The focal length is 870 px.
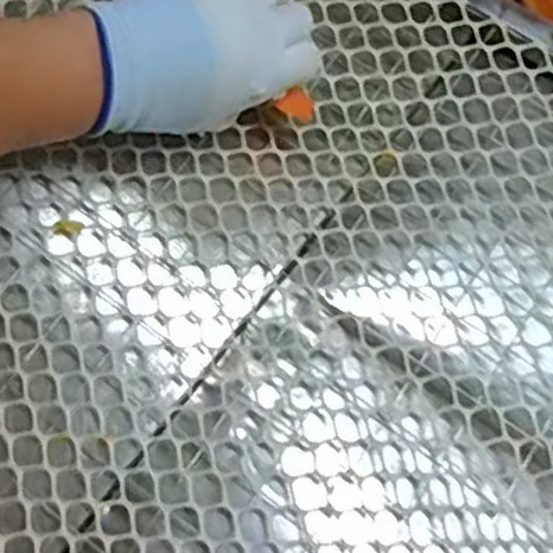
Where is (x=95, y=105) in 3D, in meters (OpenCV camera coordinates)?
(-0.083, -0.079, 0.386)

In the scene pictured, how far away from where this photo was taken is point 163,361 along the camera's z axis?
0.460 meters

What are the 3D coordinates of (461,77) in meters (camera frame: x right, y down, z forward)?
(0.109, -0.118, 0.513)

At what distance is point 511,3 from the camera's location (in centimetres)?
52.9

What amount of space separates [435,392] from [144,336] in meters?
0.154

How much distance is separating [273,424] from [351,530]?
62mm

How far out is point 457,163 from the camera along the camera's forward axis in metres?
0.502

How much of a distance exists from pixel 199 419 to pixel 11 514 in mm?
102

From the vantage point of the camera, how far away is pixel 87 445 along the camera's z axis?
0.441 metres

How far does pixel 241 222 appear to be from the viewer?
488 millimetres

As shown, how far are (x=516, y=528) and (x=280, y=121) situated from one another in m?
0.246

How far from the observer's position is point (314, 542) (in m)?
0.443

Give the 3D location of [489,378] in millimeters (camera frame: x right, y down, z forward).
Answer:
(109, 51, 469)

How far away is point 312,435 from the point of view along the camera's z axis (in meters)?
0.460

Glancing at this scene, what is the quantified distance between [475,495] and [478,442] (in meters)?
0.026

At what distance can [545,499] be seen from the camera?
17.96 inches

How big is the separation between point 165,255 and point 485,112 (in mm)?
203

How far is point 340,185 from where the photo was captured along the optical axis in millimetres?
500
